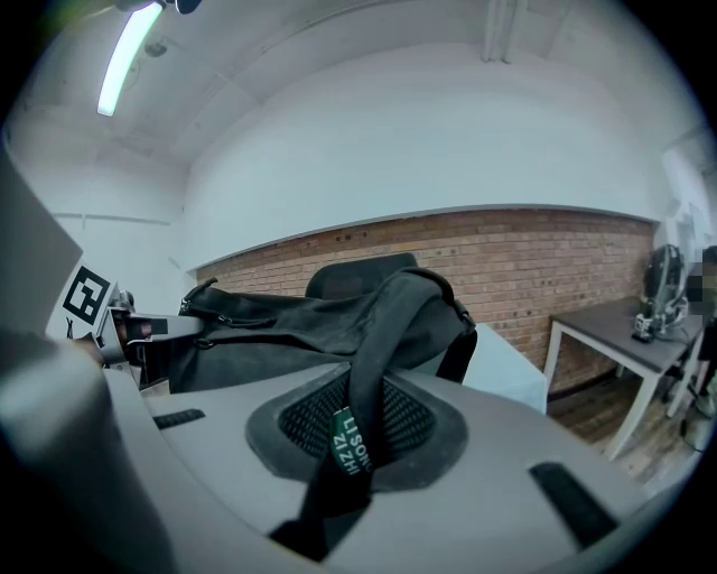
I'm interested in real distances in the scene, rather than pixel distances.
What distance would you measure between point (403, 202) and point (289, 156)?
0.93m

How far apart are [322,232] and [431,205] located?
730 mm

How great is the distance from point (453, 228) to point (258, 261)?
1.52m

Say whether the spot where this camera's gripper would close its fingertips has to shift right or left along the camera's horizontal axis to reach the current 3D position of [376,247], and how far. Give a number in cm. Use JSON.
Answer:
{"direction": "right", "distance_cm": 10.2}

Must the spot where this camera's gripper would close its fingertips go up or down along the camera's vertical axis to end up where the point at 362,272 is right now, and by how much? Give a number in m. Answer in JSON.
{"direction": "up", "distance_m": 0.083}

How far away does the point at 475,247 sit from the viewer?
87.1 centimetres

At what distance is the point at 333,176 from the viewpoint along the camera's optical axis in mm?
950

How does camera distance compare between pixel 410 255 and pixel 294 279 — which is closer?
pixel 410 255

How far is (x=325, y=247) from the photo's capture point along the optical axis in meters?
1.15

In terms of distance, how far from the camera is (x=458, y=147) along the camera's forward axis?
721 mm

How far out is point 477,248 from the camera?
0.87m

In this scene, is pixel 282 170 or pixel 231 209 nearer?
pixel 282 170

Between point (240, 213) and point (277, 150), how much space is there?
60.8 centimetres

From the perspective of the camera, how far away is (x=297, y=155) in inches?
39.74

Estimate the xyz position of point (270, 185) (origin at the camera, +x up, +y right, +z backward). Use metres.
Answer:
(0.751, -0.695, -1.097)

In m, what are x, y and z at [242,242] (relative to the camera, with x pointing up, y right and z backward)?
(0.346, -1.002, -1.235)

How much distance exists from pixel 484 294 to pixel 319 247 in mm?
1109

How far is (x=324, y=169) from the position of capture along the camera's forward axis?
96.2 cm

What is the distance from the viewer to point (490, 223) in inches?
32.55

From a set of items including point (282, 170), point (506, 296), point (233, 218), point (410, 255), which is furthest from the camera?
point (233, 218)

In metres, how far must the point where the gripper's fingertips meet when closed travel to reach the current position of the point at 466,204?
0.98

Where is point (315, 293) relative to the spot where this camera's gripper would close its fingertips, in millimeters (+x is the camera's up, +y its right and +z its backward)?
(26, -128, -375)

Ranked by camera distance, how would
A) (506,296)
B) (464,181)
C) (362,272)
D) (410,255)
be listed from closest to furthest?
(410,255) → (362,272) → (464,181) → (506,296)

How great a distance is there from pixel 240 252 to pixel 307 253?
0.69 m

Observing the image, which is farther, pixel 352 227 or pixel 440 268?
pixel 352 227

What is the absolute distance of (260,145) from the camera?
3.635 ft

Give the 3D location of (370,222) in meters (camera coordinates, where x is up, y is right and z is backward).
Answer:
(0.360, 0.050, -0.961)
